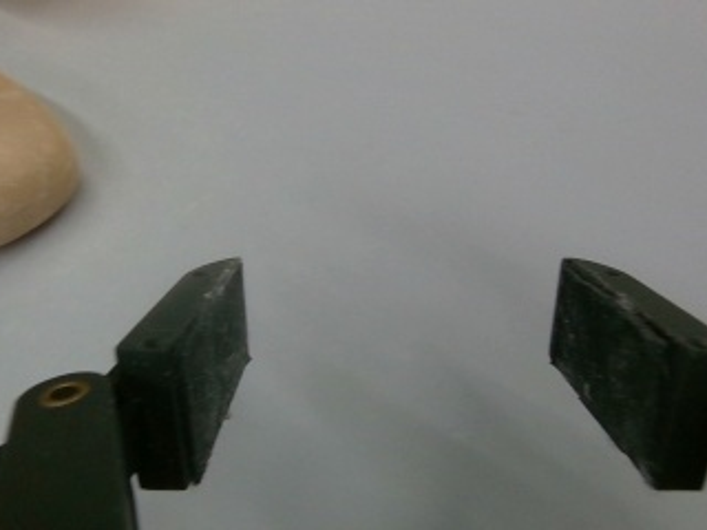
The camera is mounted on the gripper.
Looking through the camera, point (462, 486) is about 11.0 centimetres away.
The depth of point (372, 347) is 12.9 centimetres.
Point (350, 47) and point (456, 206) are 9.8 centimetres apart.
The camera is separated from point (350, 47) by 20.9 centimetres.
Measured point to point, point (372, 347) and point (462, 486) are 4.0 centimetres apart.
